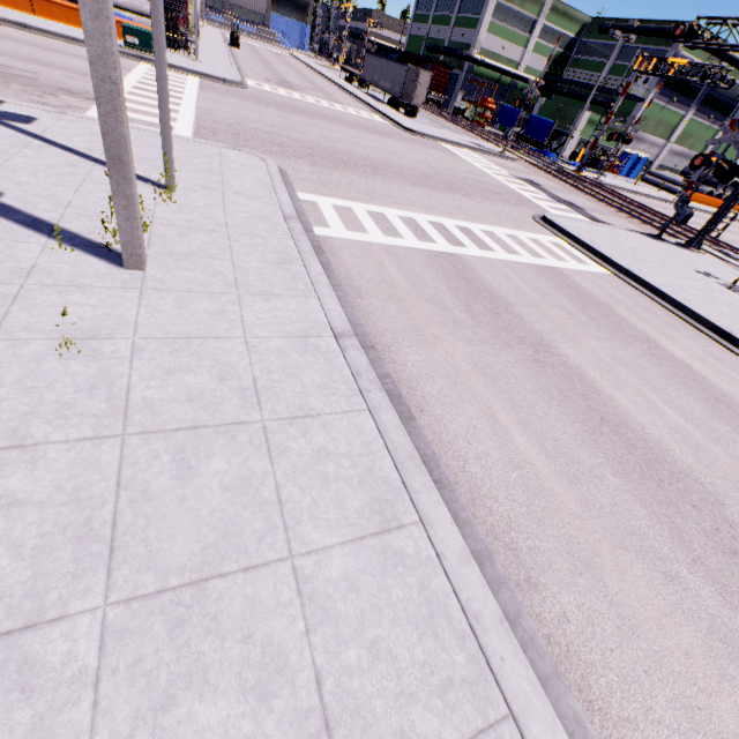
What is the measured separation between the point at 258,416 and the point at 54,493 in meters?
1.73

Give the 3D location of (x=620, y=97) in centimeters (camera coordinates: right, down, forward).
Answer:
(2129, -2306, 3133)

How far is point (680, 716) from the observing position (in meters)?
3.10

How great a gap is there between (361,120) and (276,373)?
89.5ft

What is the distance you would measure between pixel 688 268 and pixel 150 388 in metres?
20.0

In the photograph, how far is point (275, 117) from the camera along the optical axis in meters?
18.4

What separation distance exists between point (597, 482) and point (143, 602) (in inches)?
204

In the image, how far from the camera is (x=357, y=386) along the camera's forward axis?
186 inches

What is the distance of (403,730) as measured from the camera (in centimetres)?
239

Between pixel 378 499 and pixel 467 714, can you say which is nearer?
pixel 467 714

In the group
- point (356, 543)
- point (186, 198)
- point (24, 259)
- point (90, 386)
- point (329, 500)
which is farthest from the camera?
point (186, 198)

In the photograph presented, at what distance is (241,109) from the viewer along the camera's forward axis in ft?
58.2

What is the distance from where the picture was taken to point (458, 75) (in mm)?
52781

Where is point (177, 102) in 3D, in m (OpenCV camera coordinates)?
(-7.96, -11.07, 15.30)

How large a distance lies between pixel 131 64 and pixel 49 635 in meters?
26.3

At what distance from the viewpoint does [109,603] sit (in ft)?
8.15

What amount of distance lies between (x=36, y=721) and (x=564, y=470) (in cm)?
533

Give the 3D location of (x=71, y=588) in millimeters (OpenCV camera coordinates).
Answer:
(-2012, 1475, 2490)

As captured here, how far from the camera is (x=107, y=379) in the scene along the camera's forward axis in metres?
3.83

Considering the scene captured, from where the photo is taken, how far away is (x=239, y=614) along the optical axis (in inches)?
103

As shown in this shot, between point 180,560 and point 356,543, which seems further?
point 356,543

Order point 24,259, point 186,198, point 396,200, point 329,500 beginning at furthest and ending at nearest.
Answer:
point 396,200 > point 186,198 > point 24,259 > point 329,500

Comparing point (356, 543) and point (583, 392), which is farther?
point (583, 392)
